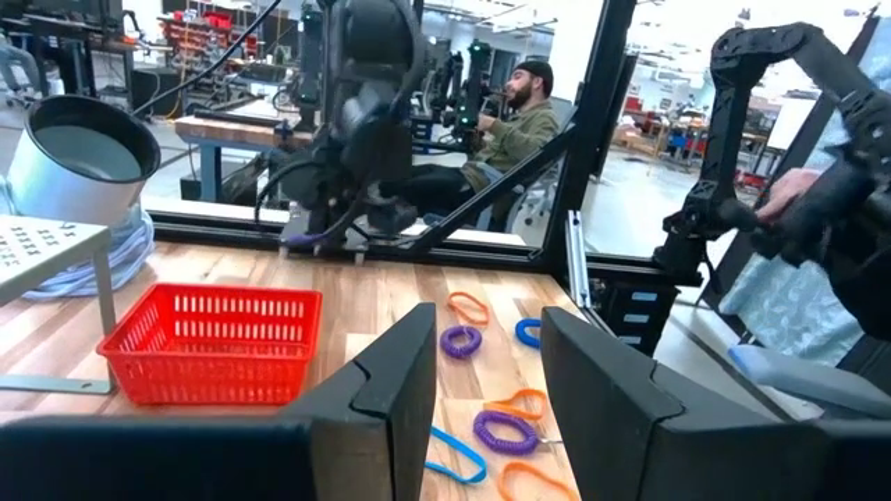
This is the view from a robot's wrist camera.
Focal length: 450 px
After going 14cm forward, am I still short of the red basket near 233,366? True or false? true
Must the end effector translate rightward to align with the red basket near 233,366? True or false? false
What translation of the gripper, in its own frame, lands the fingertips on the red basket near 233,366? left: 17.6cm, down: 14.4cm and forward: 19.8cm
